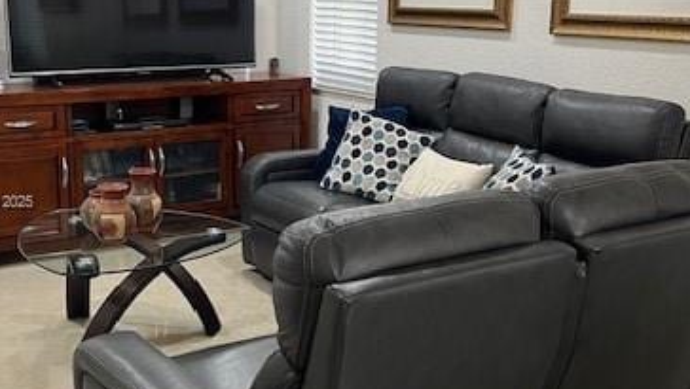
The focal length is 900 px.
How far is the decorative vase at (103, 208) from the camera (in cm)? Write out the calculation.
Edge pixels: (107, 181), (107, 242)
Physical size: about 23.0 cm
Size in the image = 242 - 181 = 61 px
Distance = focal length * physical size / size in the image = 900 * 23.0 / 61 = 339.3 cm
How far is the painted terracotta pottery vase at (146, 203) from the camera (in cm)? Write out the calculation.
Edge pixels: (145, 166), (144, 233)
Physical size: about 25.6 cm
Size in the image = sqrt((145 - 144)^2 + (233 - 166)^2) = 67 px
Distance = focal length * physical size / size in the image = 900 * 25.6 / 67 = 343.9 cm
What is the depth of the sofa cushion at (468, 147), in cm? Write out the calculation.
Edge pixels: (435, 139), (507, 157)
Physical size: about 31.9 cm
Size in the image = sqrt((507 - 435)^2 + (157 - 139)^2) = 74 px
Distance = focal length * physical size / size in the image = 900 * 31.9 / 74 = 388.0 cm
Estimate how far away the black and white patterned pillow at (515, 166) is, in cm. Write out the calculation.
Edge pixels: (494, 173), (554, 173)
Physical size: about 22.6 cm
Size in the image = 554 - 494 = 60 px
Distance = focal length * physical size / size in the image = 900 * 22.6 / 60 = 339.0 cm
